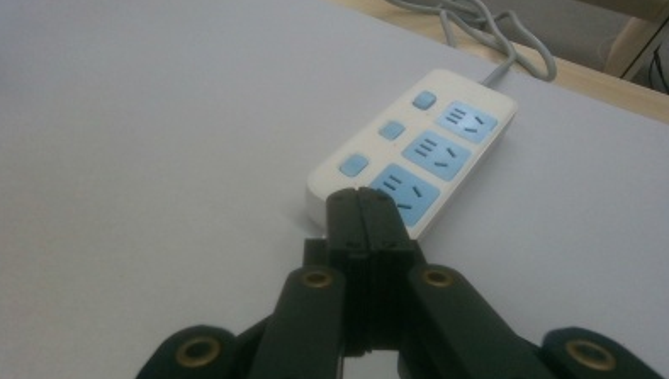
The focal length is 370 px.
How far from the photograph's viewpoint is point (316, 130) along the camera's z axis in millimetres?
281

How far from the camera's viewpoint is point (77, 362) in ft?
0.545

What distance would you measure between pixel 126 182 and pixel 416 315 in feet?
0.739

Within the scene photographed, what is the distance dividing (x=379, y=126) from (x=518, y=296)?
0.427ft

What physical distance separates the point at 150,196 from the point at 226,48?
176mm

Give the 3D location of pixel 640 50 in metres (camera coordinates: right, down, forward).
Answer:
(1.054, -0.479, 1.303)

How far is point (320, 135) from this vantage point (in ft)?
0.910

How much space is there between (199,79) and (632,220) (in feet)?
1.107

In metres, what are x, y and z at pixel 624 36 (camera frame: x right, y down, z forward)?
(1.153, -0.609, 1.506)

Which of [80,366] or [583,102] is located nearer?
[80,366]

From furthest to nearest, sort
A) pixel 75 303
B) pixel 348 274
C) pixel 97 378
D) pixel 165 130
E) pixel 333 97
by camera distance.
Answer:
pixel 333 97 → pixel 165 130 → pixel 75 303 → pixel 97 378 → pixel 348 274

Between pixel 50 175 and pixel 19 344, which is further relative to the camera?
pixel 50 175

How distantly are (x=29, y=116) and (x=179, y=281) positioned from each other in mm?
189

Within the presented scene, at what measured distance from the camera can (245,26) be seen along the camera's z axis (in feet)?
1.207

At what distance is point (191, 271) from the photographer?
0.200 metres

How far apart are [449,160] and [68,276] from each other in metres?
0.225

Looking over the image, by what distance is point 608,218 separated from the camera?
248mm

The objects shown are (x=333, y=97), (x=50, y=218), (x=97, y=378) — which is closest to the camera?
(x=97, y=378)

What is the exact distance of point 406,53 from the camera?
1.174ft

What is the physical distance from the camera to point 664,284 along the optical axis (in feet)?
0.723

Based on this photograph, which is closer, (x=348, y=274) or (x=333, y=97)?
(x=348, y=274)

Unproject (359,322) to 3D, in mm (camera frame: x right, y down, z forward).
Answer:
(5, 29, 81)

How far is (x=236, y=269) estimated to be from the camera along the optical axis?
203 millimetres
